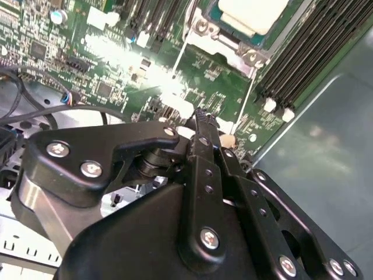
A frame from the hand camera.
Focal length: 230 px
**From the point at (87,49), how far is the motherboard at (210,82)? Use cm. Just the number.**
10.4

**Checking: how far is the motherboard at (210,82) from my camera right now? Use cm. Just the number.**
20.0

**How far into the scene is the silvery cpu cover at (203,30), counting from the camera? Use cm. Just the number.**
17.0

**Checking: how far is the point at (359,170) from my camera right now? Use cm. Just the number.**
14.2

**From where this photo was taken, how far away is the point at (263,271)? Use cm. Just the number.**
6.5

**Which one is closer up, the point at (66,73) or the point at (48,193)?**
point at (48,193)

**how far is it the point at (48,193) to the silvery cpu cover at (203,30)
Use cm. Just the number.**
15.1

**I need to know which is nearer the camera, the point at (96,163) or the point at (300,30).**
point at (96,163)

